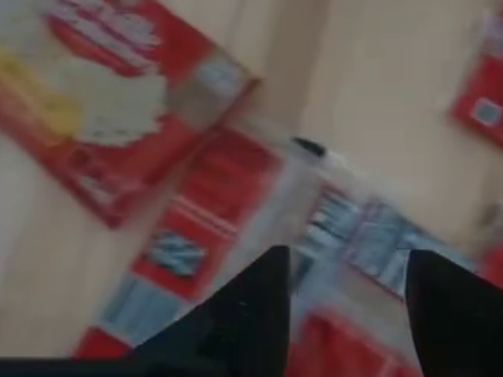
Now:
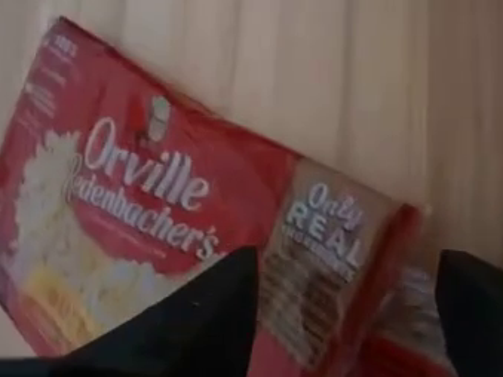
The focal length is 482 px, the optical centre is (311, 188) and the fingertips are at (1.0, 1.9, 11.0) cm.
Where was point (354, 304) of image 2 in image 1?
[226, 111]
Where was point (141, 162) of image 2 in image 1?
[115, 13]
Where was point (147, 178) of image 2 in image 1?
[117, 23]
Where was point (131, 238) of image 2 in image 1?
[97, 50]
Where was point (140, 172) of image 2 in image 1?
[112, 18]
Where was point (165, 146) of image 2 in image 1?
[135, 11]
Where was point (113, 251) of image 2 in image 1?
[81, 54]
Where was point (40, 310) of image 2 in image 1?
out of view
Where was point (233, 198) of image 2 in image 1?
[175, 51]
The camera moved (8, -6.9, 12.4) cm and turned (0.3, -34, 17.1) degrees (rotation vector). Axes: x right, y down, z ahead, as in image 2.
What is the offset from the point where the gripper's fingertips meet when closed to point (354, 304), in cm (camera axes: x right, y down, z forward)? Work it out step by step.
In image 1: (226, 111)
Lens distortion: small
Without the rotation = (226, 111) rotated by (-0.3, 34, -17.1) degrees = (500, 94)
Disparity in y = 94 - 304 = -210 px
Pixels from centre = 94 - 188 = -94 px
Depth = (focal length * move down - pixels from centre * move ahead) / disparity = (482 * (-6.9) - (-94) * 12.4) / (-210) = (-3325.8 - (-1165.6)) / (-210) = -2160.2 / (-210) = 10.3 cm
Right of the camera = (x - centre x) * depth / focal length = (354 - 311) * 10.3 / 482 = 0.9 cm
Down from the camera = (y - centre y) * depth / focal length = (304 - 188) * 10.3 / 482 = 2.5 cm
Offset = (right, down, depth) - fingertips = (0.9, 2.5, 10.3) - (1.0, 1.9, 11.0) = (-0.1, 0.6, -0.7) cm
Is that point where the fingertips would close? yes
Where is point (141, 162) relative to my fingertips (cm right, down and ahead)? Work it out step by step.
In image 1: (115, 13)
Lens distortion: small
Without the rotation = (115, 13) rotated by (-0.3, 34, -17.1) degrees = (369, 48)
Disparity in x = 369 - 141 = 228 px
Pixels from centre = 369 - 311 = 58 px
Depth = (focal length * move right - pixels from centre * move ahead) / disparity = (482 * 8 - 58 * 12.4) / 228 = (3856 - 719.2) / 228 = 3136.8 / 228 = 13.8 cm
Right of the camera = (x - centre x) * depth / focal length = (141 - 311) * 13.8 / 482 = -4.9 cm
Down from the camera = (y - centre y) * depth / focal length = (162 - 188) * 13.8 / 482 = -0.7 cm
Offset = (right, down, depth) - fingertips = (-4.9, -0.7, 13.8) - (1.0, 1.9, 11.0) = (-5.9, -2.6, 2.8) cm
Is that point where the fingertips would close? no
